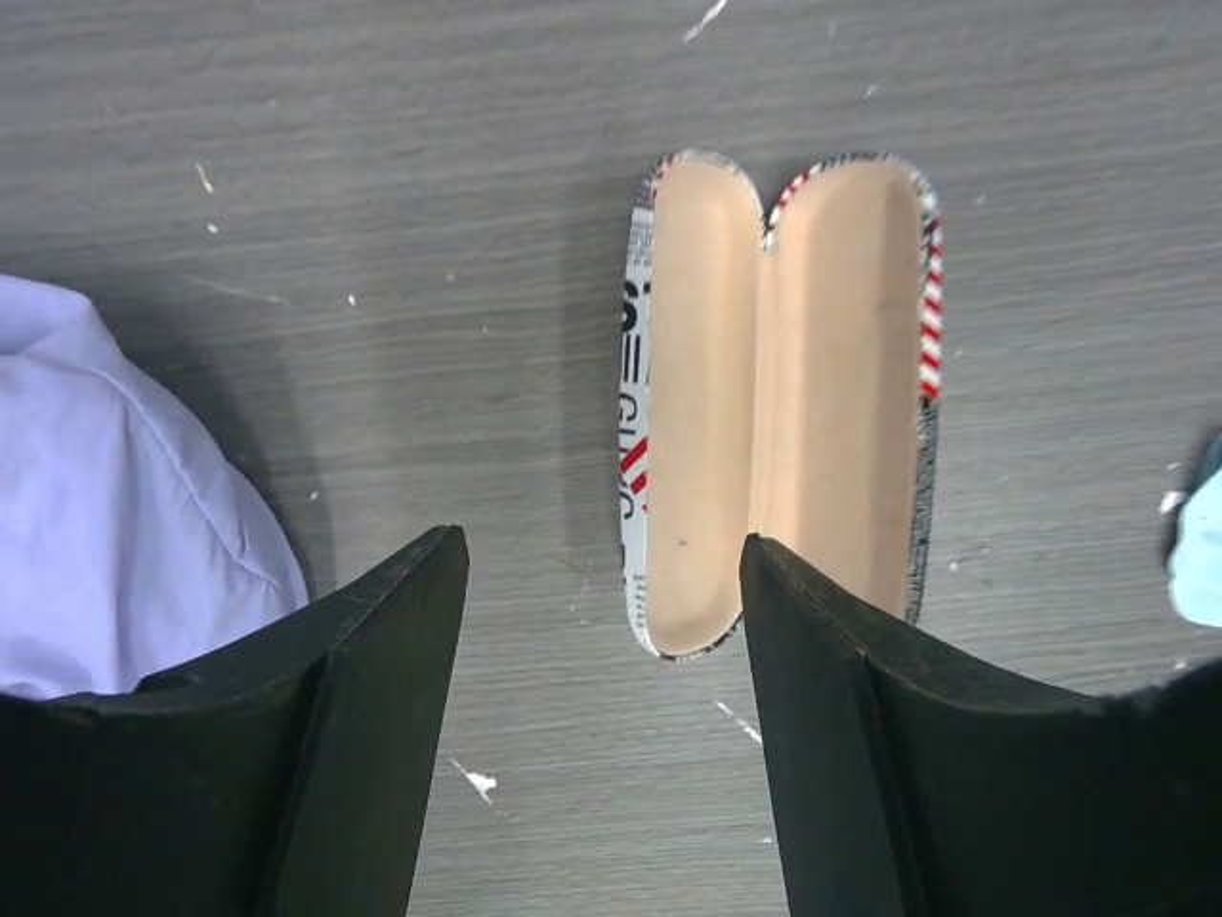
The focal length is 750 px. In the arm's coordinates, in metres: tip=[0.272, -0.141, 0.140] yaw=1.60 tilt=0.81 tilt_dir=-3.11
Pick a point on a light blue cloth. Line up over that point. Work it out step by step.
Light blue cloth: pixel (1194, 568)
Going straight down, the gripper lands at: (603, 483)
Error right in the picture ≈ 0.217 m
Error up in the picture ≈ -0.029 m
Picture right, in the arm's axes = (cos(yaw), sin(yaw)) = (cos(1.60), sin(1.60)) = (-0.029, 1.000)
Picture up, in the arm's axes = (-sin(yaw), cos(yaw)) = (-1.000, -0.029)
Move = error right · picture right + error up · picture up = 0.217 · (-0.029, 1.000) + (-0.029) · (-1.000, -0.029) = (0.023, 0.218) m
Target = tip + move = (0.272, -0.141) + (0.023, 0.218) = (0.295, 0.077) m
Length of the move = √(0.023² + 0.218²) = 0.219 m
Already lined up (within 0.02 m)? 0.219 ≥ 0.02, so no
